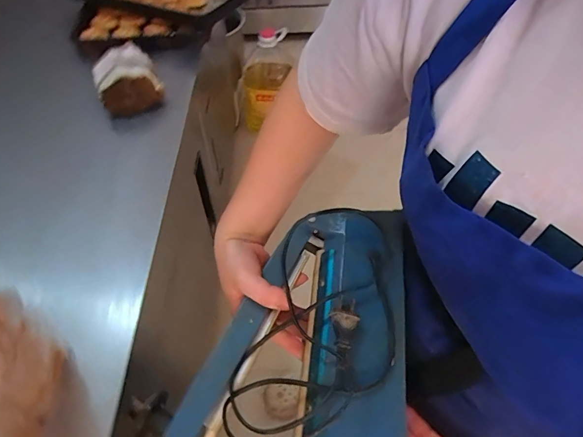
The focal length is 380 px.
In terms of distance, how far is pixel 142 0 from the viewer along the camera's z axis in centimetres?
112.3

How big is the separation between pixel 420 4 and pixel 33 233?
72.48 inches

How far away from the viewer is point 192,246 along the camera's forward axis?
43.36 inches

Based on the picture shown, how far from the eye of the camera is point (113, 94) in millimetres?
817

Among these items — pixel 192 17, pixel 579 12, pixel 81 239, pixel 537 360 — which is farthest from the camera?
pixel 81 239

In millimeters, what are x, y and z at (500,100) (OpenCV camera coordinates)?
(106, -60, 207)

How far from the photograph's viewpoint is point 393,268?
0.398 meters

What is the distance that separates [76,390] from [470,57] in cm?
56.2

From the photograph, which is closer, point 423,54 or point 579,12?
point 579,12

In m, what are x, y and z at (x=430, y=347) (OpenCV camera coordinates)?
(0.130, 0.122, 0.373)

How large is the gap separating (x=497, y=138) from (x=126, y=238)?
1.789m

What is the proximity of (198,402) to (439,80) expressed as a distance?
31.5 cm

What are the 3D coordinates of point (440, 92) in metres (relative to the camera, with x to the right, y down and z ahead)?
(0.086, -0.074, 0.233)

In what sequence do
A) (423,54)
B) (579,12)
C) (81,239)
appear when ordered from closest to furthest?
(579,12) < (423,54) < (81,239)

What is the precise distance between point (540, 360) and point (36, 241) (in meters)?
1.885

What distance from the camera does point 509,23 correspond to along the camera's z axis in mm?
198

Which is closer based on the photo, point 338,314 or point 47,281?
point 338,314

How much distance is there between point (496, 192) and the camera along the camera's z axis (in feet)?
0.683

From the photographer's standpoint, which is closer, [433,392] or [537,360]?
[537,360]

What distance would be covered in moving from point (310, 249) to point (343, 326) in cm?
11.5

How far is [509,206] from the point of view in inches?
8.18

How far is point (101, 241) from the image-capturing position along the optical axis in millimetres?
1683

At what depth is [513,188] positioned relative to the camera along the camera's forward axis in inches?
7.93
